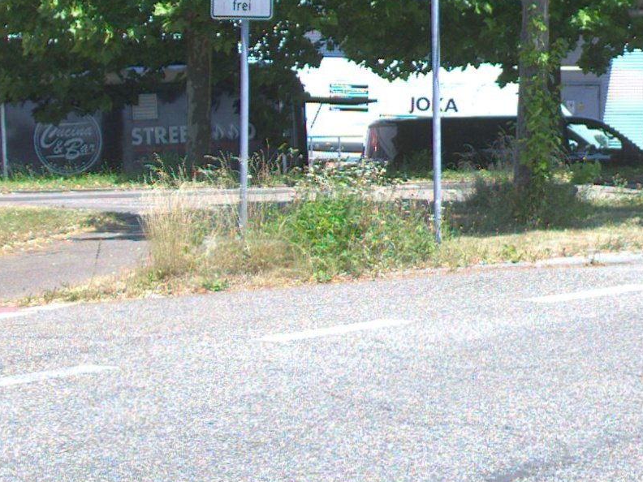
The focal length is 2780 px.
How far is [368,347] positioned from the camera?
1638 cm

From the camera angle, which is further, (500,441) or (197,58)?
(197,58)

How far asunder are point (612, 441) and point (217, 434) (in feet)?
5.79

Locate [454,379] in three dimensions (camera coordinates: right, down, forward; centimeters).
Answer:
(71, 73, 1482)

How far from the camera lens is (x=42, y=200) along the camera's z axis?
104 ft

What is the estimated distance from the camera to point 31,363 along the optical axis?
51.6 ft

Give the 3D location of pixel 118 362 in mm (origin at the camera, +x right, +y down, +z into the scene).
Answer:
(-1124, 668, 15501)

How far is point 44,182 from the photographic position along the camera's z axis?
110 ft

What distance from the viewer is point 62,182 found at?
33553 mm

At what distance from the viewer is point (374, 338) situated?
1677 cm

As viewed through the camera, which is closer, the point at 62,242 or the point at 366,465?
the point at 366,465

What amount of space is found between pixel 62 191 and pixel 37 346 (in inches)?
647

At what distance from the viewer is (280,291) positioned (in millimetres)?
20539

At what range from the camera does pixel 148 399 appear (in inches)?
547

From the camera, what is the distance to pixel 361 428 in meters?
12.8

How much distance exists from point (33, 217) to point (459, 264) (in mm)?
8390

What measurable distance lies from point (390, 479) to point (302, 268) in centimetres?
986

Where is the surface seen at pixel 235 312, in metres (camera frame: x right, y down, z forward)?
(-0.58, 0.48, 18.95)

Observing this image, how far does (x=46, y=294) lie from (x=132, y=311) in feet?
6.35

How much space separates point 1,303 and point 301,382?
6.33m

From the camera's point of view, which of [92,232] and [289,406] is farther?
[92,232]

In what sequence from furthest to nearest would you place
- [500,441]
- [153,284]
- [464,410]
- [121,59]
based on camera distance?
[121,59] > [153,284] > [464,410] > [500,441]

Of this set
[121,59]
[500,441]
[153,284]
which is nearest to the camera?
[500,441]
